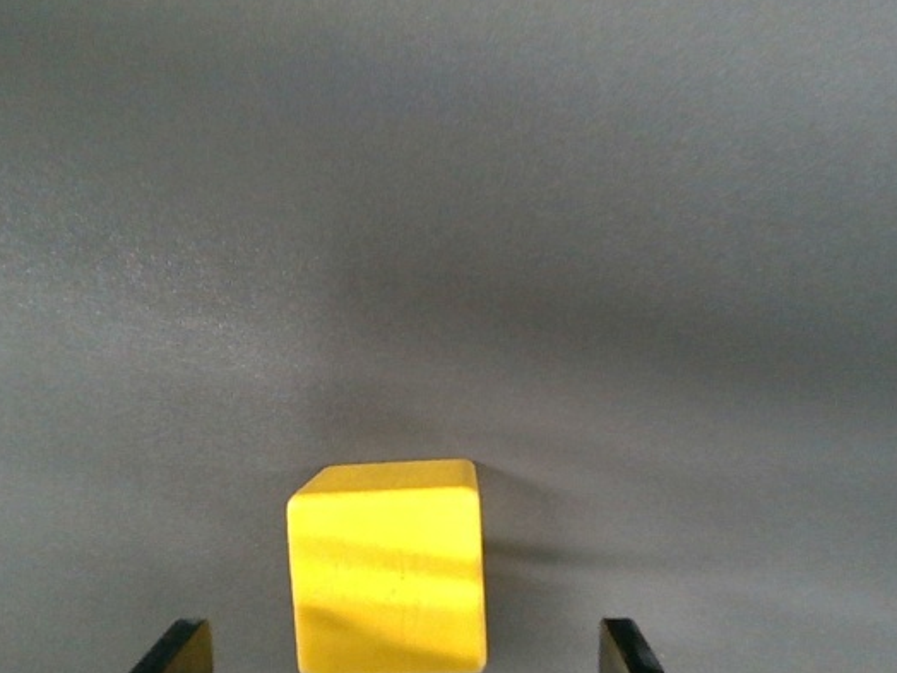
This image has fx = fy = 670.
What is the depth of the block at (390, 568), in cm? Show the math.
Physical size ≈ 4.9 cm
Edge pixels: (291, 573), (481, 565)
Size in pixels = sqrt((481 - 291)^2 + (573 - 565)^2) = 190 px
Depth = focal length * physical size / size in pixels = 670 * 4.9 / 190 = 17.3 cm
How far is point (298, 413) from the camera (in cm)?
21.8
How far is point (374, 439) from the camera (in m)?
0.218
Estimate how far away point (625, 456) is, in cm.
21.7
